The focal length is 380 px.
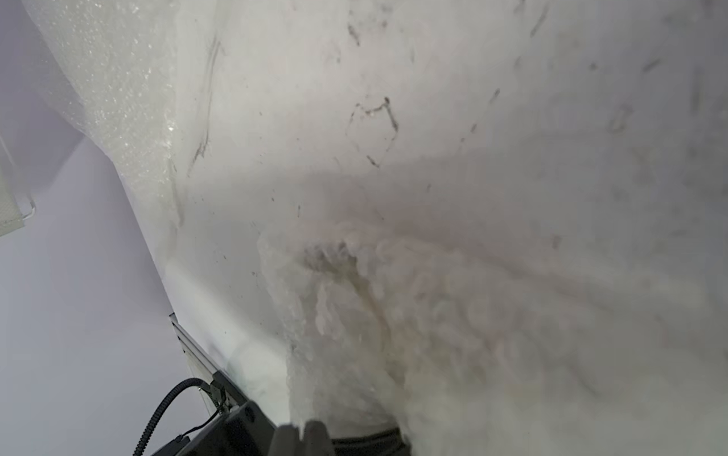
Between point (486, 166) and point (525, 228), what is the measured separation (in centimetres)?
1.9

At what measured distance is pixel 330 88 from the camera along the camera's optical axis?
0.146m

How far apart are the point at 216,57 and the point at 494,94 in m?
0.155

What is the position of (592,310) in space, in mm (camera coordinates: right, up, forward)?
(57, -20, 111)

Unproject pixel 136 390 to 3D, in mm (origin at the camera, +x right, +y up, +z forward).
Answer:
(-416, -277, 637)

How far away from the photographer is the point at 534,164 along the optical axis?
0.107 m

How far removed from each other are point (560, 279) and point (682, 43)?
5.5 cm

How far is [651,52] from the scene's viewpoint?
0.276ft

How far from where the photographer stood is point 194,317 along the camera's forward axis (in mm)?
504

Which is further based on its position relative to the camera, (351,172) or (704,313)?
(351,172)

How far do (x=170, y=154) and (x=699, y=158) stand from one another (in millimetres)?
324

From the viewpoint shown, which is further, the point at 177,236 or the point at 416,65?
the point at 177,236

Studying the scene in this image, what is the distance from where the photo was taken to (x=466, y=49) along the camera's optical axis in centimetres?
10.7

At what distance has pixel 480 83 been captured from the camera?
10.8 centimetres

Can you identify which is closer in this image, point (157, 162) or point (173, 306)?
point (157, 162)

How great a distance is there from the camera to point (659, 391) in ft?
0.354

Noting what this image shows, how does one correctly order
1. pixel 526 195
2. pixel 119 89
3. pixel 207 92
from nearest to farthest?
pixel 526 195, pixel 207 92, pixel 119 89

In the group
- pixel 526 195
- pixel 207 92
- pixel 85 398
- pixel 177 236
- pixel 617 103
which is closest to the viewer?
pixel 617 103

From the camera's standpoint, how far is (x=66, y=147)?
1.666ft

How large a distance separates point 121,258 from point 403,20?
0.634m

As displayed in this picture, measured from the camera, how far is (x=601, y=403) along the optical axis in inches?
4.62

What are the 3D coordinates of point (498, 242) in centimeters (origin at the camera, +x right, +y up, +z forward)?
(3.8, -0.4, 12.3)
